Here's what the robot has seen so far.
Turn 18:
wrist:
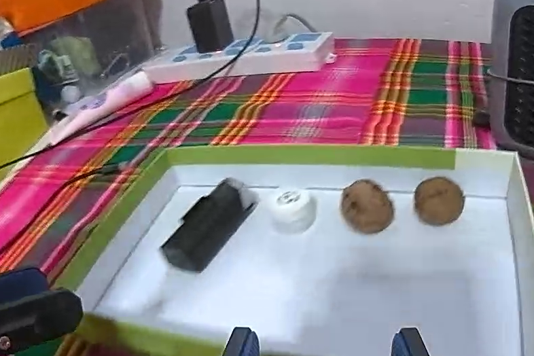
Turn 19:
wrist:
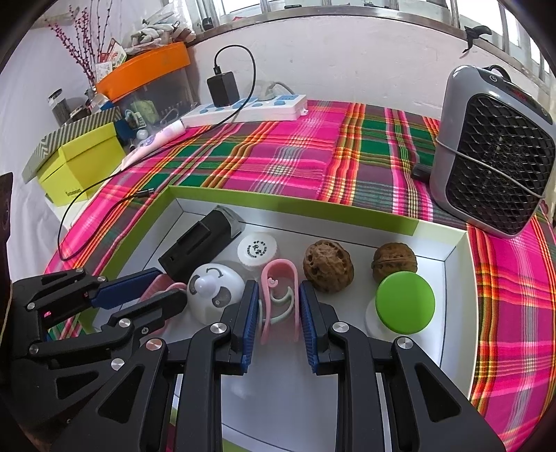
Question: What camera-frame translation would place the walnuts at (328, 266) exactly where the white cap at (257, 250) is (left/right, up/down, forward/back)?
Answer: 4.0 cm left, 0.7 cm up, 2.2 cm forward

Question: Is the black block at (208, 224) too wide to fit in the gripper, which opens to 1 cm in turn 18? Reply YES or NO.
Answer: YES

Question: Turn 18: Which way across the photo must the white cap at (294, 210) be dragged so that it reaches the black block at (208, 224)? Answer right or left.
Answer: left

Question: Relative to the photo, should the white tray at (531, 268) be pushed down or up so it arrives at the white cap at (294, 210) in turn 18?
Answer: up

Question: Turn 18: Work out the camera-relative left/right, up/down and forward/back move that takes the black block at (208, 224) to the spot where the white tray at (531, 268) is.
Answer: 16.4 cm right, 2.2 cm down, 6.8 cm back

